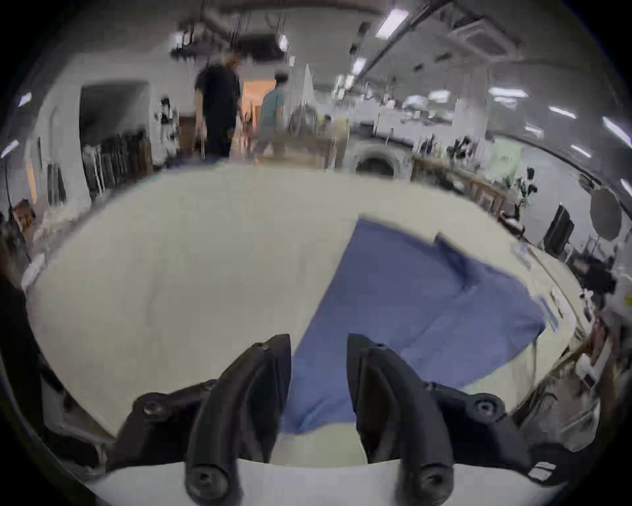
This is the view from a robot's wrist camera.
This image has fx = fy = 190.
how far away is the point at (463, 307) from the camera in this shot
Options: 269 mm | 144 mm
269 mm
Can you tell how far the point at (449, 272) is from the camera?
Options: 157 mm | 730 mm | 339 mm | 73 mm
339 mm
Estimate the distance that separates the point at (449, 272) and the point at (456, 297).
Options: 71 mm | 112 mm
71 mm
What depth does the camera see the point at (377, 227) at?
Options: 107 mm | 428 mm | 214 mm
428 mm
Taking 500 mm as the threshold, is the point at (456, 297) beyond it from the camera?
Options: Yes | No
No
